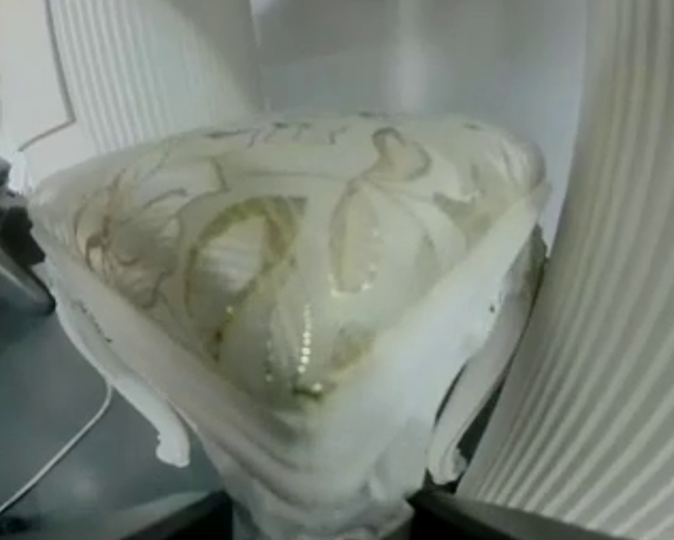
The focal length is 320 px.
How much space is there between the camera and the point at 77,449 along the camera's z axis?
0.418 metres

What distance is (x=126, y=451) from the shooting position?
1.392ft

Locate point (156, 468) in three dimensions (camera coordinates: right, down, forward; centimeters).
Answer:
(-28.7, 30.6, 39.9)

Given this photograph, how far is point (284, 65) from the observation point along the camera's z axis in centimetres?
54.2

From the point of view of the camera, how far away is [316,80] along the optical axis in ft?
1.882

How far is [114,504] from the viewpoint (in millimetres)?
337

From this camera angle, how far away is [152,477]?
0.385 m

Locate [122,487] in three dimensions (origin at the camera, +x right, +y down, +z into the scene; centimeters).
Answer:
(-33.7, 32.9, 36.4)

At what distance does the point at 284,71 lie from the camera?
0.548 m

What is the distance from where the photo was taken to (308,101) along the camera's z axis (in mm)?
588

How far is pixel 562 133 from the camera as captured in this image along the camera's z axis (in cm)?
40.9
